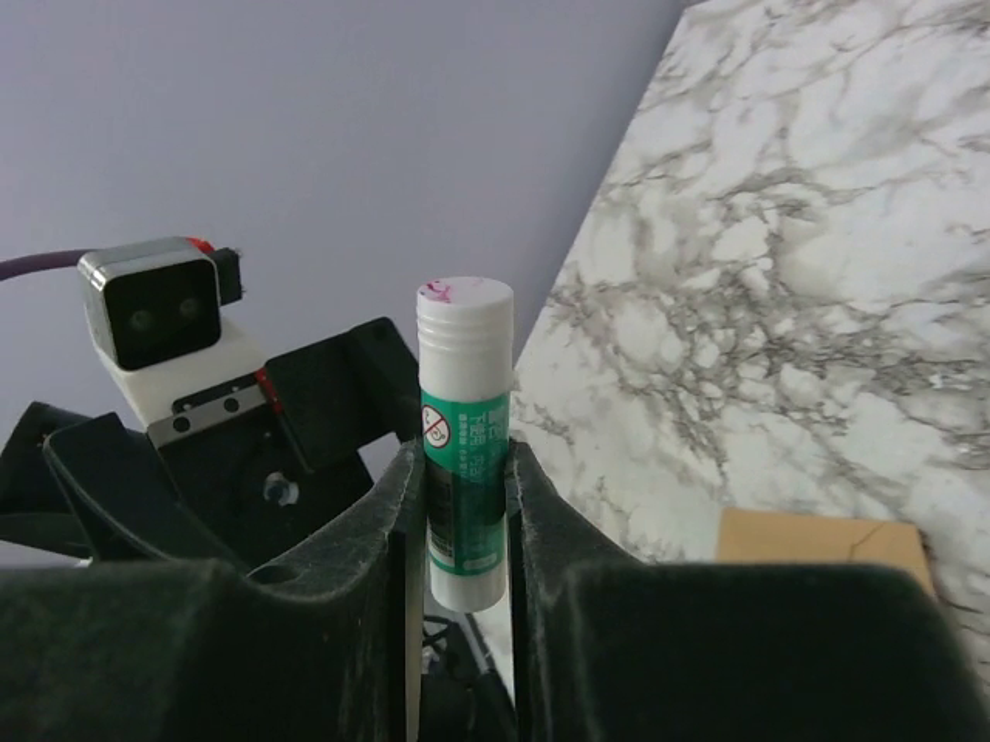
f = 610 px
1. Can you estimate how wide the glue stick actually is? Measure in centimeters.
1.8 cm.
